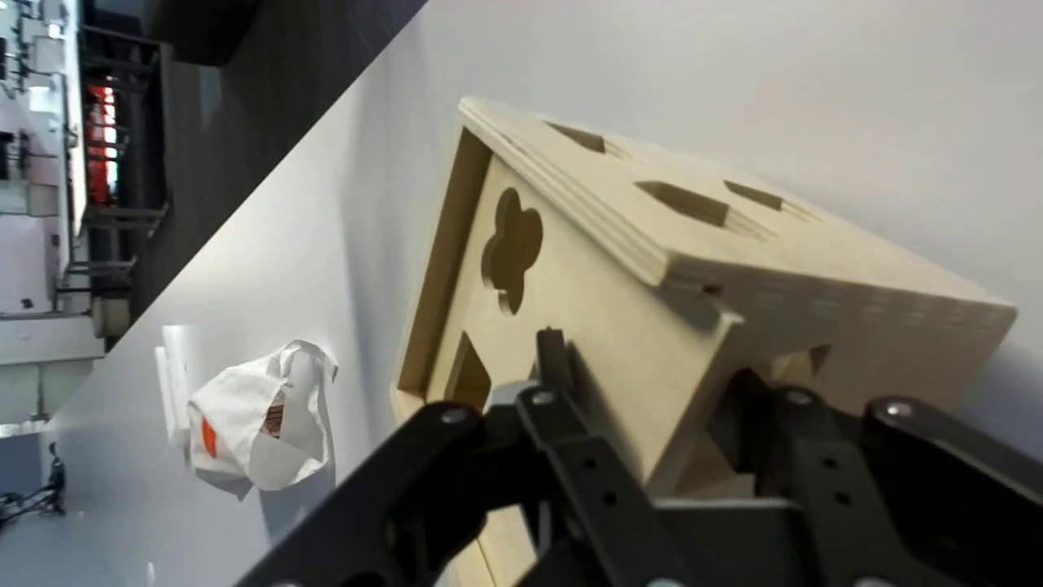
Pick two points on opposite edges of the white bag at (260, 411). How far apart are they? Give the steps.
Actual size ≈ 14.5 cm
Edge pixels: (257, 485), (263, 357)
Apparent size = √((263 − 257)² + (485 − 357)²) = 128 px
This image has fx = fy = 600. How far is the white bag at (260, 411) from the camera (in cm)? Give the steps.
Distance from the camera = focal length × actual size / apparent size = 600 × 14.5 / 128 = 68.0 cm
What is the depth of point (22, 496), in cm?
349.2
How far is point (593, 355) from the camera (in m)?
0.152
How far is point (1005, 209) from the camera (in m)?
0.214
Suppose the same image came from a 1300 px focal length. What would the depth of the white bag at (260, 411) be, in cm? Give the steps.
Distance from the camera = focal length × actual size / apparent size = 1300 × 14.5 / 128 = 147.3 cm
